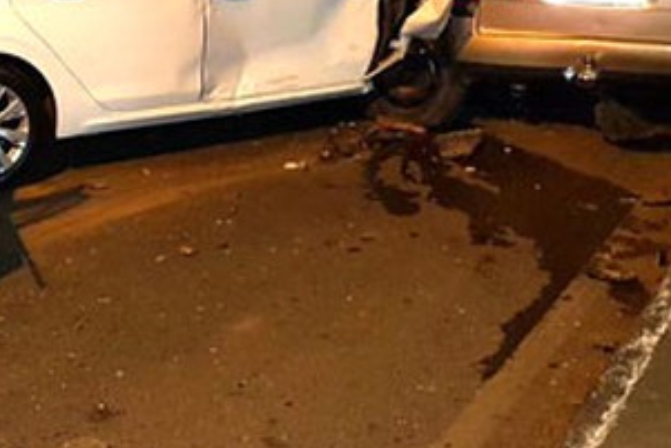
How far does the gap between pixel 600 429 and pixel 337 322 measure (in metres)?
1.38

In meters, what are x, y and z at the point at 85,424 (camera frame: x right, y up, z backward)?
(-0.79, -0.63, -4.74)

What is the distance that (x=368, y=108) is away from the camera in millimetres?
8482

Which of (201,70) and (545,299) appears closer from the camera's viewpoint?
(545,299)

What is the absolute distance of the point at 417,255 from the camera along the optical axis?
6.32 meters

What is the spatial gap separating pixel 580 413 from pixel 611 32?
325 centimetres

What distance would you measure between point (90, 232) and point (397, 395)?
2.10m

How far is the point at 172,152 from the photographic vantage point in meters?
7.89

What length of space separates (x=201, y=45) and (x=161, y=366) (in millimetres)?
2548

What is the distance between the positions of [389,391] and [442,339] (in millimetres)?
506

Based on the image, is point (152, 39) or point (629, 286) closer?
point (629, 286)

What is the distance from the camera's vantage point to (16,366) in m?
5.16

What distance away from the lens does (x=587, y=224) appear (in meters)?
6.77

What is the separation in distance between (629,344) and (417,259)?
1.35 meters

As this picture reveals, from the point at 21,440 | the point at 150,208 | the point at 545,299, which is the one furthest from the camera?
the point at 150,208

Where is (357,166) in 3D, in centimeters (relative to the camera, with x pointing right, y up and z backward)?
(11, 29, -762)

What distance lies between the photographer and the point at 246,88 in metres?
7.60

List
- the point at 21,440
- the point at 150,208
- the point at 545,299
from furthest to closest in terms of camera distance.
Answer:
1. the point at 150,208
2. the point at 545,299
3. the point at 21,440

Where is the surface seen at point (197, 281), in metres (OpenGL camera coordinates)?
(-0.55, -0.23, -6.00)

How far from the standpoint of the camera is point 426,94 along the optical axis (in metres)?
8.23

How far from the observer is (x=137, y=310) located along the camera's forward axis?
5682mm

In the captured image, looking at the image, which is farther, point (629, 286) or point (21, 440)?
point (629, 286)

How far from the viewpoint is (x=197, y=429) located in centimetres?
472
